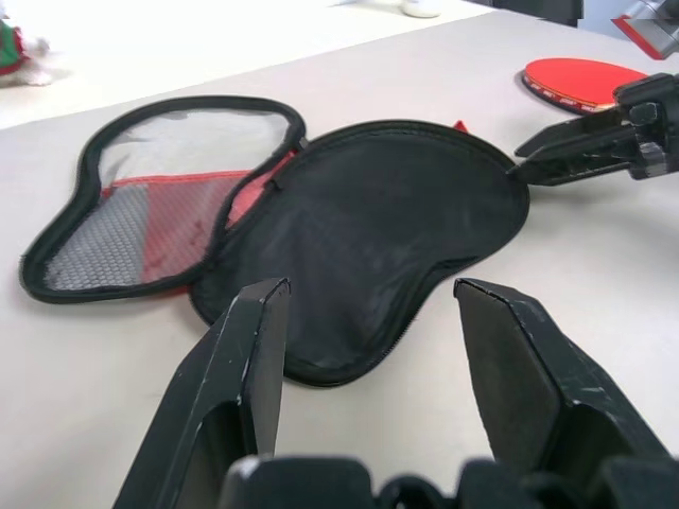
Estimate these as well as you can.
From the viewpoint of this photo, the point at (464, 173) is 12.9 in away.
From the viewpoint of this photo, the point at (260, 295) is 3.2 in away.
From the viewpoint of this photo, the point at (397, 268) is 9.8 in away.
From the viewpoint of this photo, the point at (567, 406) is 2.4 in away.
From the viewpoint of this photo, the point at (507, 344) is 3.0 in away.
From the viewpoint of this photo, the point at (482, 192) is 12.3 in away.
